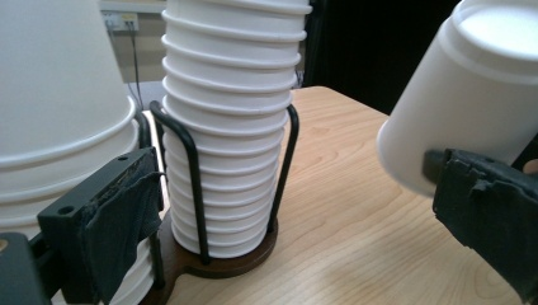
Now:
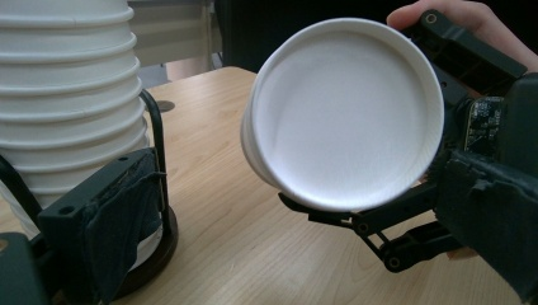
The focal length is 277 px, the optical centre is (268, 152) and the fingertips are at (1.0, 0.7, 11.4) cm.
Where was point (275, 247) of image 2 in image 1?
[374, 266]
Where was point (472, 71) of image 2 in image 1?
out of view
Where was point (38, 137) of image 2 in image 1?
[221, 125]
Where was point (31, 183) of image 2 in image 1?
[201, 162]
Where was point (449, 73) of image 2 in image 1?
out of view
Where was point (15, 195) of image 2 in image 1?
[191, 168]
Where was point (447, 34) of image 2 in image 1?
out of view
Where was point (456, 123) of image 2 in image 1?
out of view
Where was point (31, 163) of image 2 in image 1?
[208, 145]
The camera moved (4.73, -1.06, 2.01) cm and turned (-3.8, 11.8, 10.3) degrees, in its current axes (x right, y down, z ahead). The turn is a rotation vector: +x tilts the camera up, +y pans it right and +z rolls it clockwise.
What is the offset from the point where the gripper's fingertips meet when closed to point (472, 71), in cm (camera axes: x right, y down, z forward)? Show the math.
Same point in image 1: out of view, so can't triangulate
Depth ≈ 13.3 cm
Right of the camera = (x - centre x) · depth / focal length = (472 - 268) · 13.3 / 277 = 9.8 cm
Down from the camera = (y - centre y) · depth / focal length = (71 - 152) · 13.3 / 277 = -3.9 cm
Offset = (right, down, depth) - fingertips = (9.8, -3.9, 13.3) - (1.0, 0.7, 11.4) = (8.8, -4.6, 1.9) cm
Between the fingers? no
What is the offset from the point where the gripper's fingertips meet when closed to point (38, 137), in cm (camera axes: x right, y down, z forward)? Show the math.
Same point in image 1: (221, 125)
Lens distortion: small
With the camera's turn undone = (221, 125) rotated by (3.8, -11.8, -10.3) degrees = (153, 119)
Shift in x = 153 - 38 = 115 px
Pixels from centre = 153 - 268 = -115 px
Depth = (focal length · move right - pixels from centre · move ahead) / shift = (277 · 4.73 - (-115) · 2.01) / 115 = (1310.21 - (-231.15)) / 115 = 1541.36 / 115 = 13.4 cm
Right of the camera ≈ -11.3 cm
Down from the camera ≈ -0.7 cm
Offset = (right, down, depth) - fingertips = (-11.3, -0.7, 13.4) - (1.0, 0.7, 11.4) = (-12.3, -1.4, 2.0) cm
Between the fingers? no
